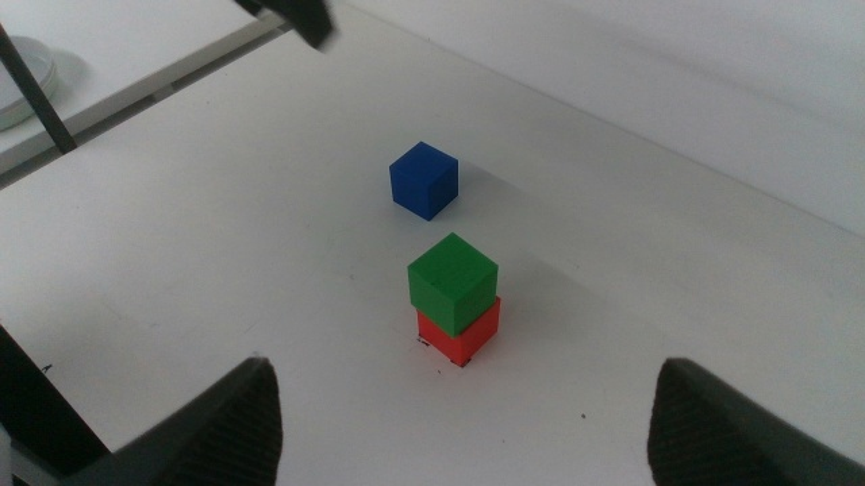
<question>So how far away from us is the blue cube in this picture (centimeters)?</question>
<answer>59 centimetres</answer>
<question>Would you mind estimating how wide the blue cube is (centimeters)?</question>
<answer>7 centimetres</answer>
